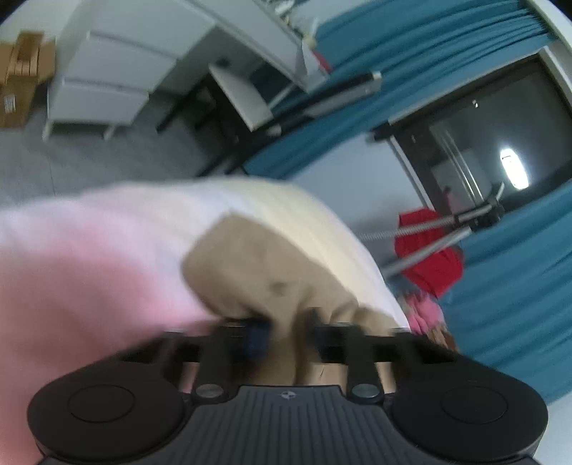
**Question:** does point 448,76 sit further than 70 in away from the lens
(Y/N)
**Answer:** N

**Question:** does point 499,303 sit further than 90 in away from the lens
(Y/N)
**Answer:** N

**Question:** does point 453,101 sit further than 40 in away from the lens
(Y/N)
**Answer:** Y

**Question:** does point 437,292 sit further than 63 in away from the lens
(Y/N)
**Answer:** N

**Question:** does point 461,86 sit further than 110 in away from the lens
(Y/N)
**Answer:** N

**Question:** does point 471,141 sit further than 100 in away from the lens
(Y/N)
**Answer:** N

